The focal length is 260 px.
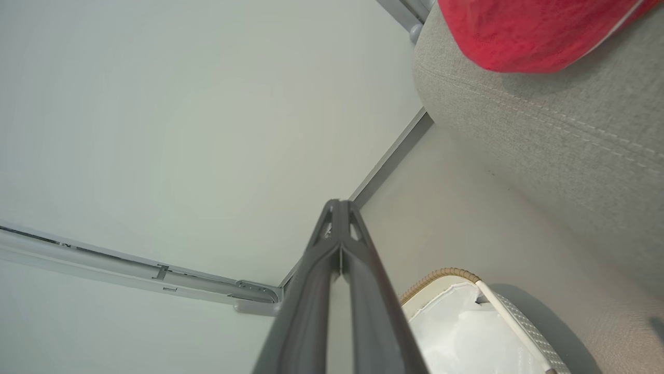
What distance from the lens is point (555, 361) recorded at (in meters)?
0.272

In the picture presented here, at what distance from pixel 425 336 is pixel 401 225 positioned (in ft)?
1.077

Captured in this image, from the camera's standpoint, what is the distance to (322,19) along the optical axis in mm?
565

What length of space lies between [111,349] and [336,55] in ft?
2.925

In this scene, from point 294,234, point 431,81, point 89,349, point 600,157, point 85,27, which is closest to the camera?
point 600,157

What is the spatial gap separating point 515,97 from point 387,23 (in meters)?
0.512

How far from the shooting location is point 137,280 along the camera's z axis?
77.3 centimetres

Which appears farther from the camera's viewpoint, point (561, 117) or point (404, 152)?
point (404, 152)

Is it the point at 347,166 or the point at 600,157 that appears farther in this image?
the point at 347,166

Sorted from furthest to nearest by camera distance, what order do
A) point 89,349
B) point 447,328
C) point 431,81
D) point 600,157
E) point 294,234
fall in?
point 294,234 > point 89,349 > point 447,328 > point 431,81 > point 600,157

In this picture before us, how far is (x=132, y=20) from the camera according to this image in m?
0.503

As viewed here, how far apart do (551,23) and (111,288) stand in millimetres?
997

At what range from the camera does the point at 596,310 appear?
309 mm

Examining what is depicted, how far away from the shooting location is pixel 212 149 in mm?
699

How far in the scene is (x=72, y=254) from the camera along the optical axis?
72.5cm

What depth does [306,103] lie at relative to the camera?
0.665 m

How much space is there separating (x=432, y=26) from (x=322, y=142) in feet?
1.472

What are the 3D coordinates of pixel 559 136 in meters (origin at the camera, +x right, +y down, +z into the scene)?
(0.153, -0.047, 0.169)

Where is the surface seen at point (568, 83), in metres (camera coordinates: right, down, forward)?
(0.151, -0.079, 0.158)

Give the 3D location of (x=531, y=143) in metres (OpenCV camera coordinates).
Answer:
(0.153, -0.049, 0.193)

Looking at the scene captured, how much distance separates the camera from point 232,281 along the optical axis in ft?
3.327

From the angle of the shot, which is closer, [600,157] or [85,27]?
[600,157]

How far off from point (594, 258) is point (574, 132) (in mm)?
289
